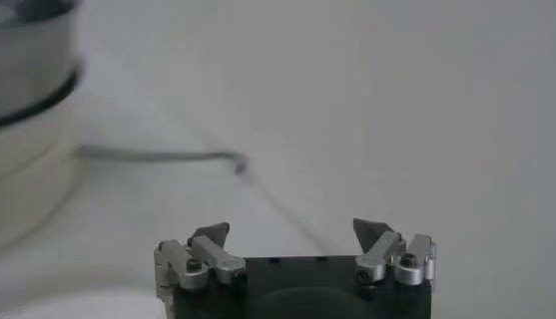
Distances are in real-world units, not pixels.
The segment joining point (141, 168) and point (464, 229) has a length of 38.2 centimetres.
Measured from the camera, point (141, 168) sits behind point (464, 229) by 7.0 centimetres.
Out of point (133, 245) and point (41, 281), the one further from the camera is point (133, 245).
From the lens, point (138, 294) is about 31.0 centimetres away.
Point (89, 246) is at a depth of 31.8 centimetres.
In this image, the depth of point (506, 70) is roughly 28.9 centimetres.
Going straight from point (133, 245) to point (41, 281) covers 7.9 centimetres.
